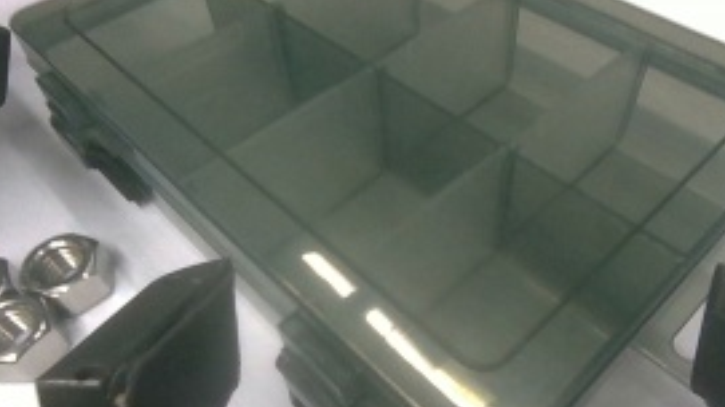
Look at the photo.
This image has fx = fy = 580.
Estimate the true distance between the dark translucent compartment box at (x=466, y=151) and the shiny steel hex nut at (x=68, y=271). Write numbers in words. Five inches.
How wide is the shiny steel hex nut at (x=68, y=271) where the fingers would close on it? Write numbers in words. One inch.
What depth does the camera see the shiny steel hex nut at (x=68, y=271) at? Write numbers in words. Six inches.
